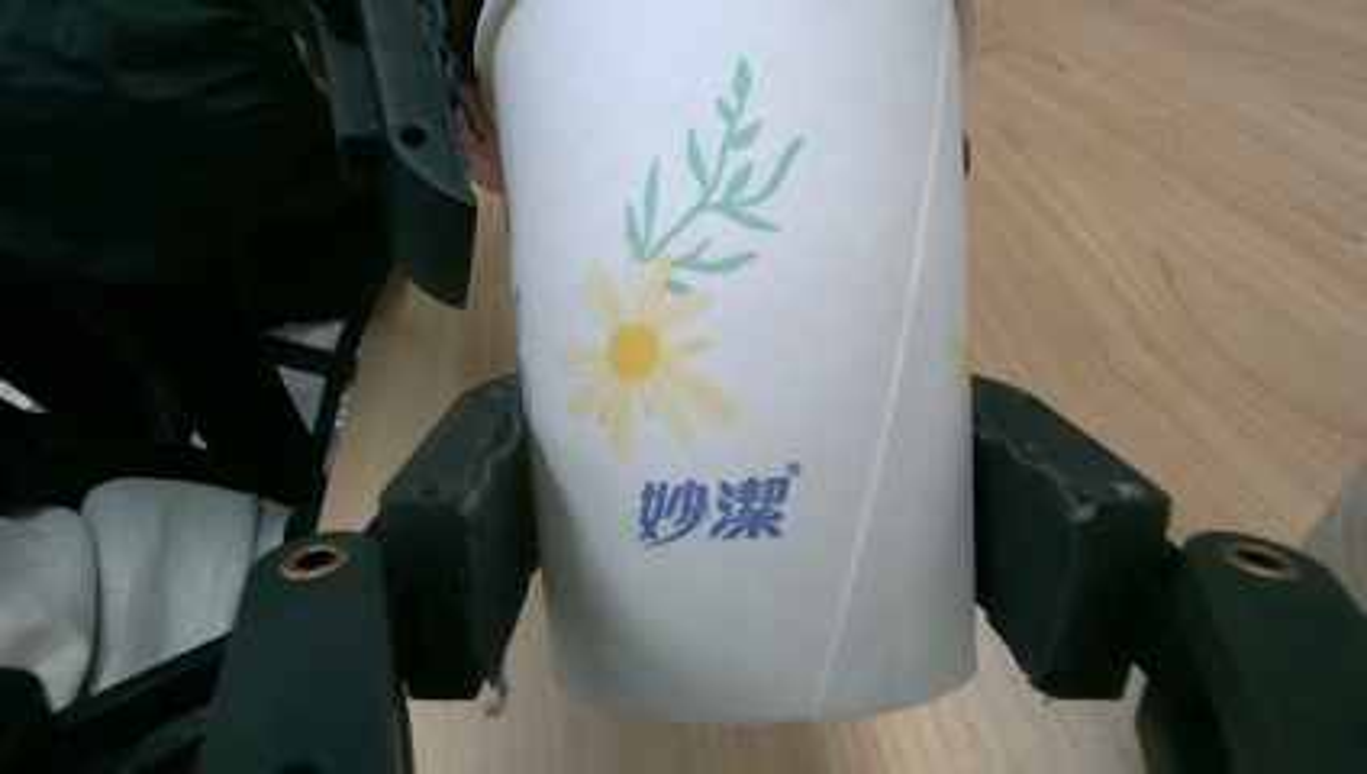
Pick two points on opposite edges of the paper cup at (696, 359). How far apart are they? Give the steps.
True span ≈ 4.8 cm
Opposite edges: (525, 364), (963, 352)
Span in the image = √((963 − 525)² + (364 − 352)²) = 438 px
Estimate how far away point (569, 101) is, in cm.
7.0
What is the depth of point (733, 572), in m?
0.070
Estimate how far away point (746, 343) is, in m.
0.069
